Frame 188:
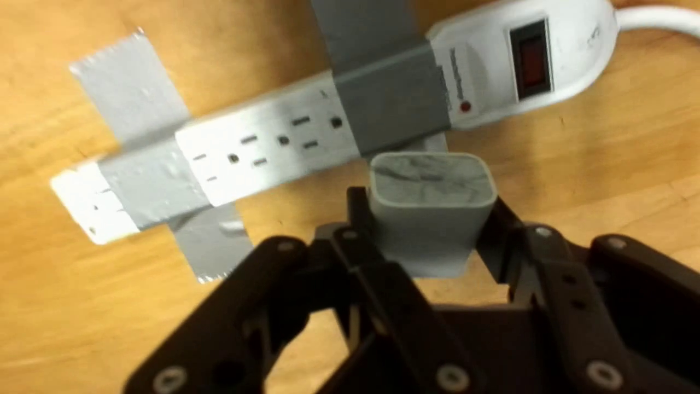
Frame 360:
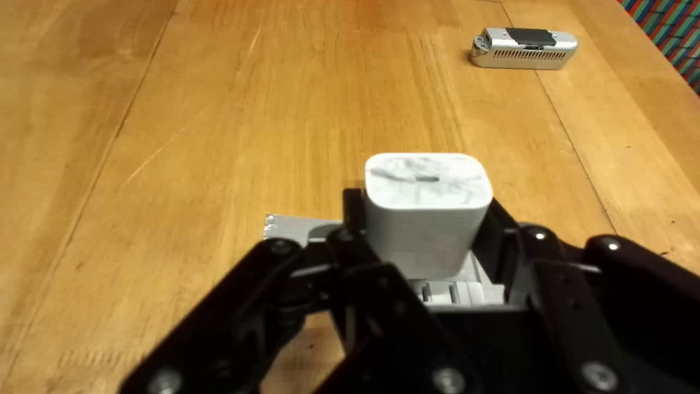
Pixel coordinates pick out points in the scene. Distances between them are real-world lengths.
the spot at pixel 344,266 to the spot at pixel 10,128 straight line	9.8 inches
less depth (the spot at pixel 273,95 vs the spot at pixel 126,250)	the spot at pixel 126,250
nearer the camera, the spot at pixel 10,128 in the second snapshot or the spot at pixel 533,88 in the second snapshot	the spot at pixel 10,128 in the second snapshot
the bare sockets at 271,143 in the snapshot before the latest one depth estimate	8.0 inches
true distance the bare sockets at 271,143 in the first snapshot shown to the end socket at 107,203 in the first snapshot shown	3.9 inches
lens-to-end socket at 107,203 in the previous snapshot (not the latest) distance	8.7 inches
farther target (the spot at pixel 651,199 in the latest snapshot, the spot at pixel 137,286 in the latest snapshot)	the spot at pixel 651,199 in the latest snapshot
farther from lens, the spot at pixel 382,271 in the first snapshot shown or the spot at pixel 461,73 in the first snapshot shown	the spot at pixel 461,73 in the first snapshot shown
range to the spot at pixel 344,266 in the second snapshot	4.3 inches
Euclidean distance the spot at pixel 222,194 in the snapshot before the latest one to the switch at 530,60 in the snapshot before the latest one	6.5 inches
